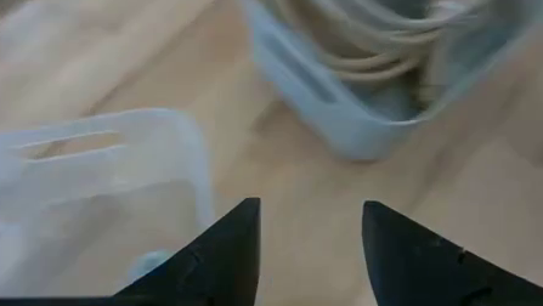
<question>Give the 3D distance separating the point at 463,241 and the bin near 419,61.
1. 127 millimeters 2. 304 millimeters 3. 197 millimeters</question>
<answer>1</answer>
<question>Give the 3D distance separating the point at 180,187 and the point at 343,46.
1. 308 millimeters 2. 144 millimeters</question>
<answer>2</answer>
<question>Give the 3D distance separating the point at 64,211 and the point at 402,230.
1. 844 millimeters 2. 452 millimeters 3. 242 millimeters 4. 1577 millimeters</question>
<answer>3</answer>
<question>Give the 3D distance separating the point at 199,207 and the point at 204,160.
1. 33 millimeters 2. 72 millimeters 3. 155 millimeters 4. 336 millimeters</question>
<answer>1</answer>
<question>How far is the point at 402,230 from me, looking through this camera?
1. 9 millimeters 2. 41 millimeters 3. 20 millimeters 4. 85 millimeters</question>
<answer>4</answer>
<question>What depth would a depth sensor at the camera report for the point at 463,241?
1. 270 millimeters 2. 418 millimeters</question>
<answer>1</answer>
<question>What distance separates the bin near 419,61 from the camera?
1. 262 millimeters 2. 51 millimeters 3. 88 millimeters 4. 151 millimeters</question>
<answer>1</answer>
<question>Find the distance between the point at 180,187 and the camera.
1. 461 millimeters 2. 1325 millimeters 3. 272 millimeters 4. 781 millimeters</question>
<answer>3</answer>
